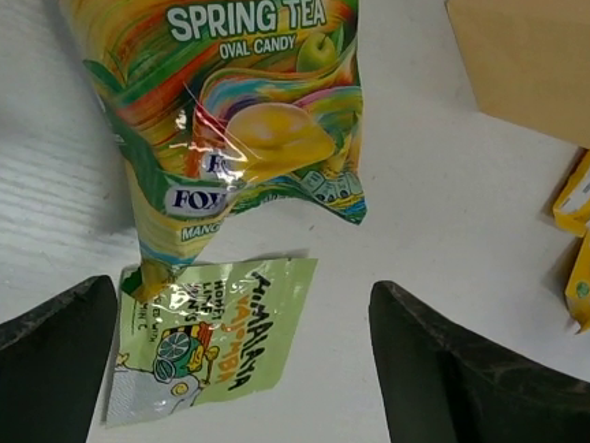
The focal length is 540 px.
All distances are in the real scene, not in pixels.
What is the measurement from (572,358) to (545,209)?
26.9 cm

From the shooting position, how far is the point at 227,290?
26.6 centimetres

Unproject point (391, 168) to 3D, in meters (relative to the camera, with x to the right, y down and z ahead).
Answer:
(0.054, -0.030, 0.309)

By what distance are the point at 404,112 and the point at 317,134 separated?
0.101 meters

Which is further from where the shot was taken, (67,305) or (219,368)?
(219,368)

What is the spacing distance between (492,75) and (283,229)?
140mm

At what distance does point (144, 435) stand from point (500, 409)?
0.253 meters

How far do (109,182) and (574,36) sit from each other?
0.203 meters

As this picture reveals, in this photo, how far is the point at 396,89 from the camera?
0.286m

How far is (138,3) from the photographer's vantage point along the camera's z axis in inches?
6.42

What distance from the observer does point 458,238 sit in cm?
37.8

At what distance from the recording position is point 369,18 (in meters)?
0.256

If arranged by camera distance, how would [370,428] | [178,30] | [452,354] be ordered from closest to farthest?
[452,354] < [178,30] < [370,428]

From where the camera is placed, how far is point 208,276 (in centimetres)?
25.7

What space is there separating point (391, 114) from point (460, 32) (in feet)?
0.178

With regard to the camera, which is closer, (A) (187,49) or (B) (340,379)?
(A) (187,49)

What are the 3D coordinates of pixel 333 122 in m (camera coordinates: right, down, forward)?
(0.016, -0.040, 0.222)

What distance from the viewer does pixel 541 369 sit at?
0.088m

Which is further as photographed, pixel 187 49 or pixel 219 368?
pixel 219 368

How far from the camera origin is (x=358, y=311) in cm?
34.5

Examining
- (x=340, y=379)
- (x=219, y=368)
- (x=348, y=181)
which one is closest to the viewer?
(x=348, y=181)

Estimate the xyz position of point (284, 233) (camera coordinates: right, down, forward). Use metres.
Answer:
(-0.006, 0.006, 0.281)

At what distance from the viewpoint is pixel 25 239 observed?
0.658 feet
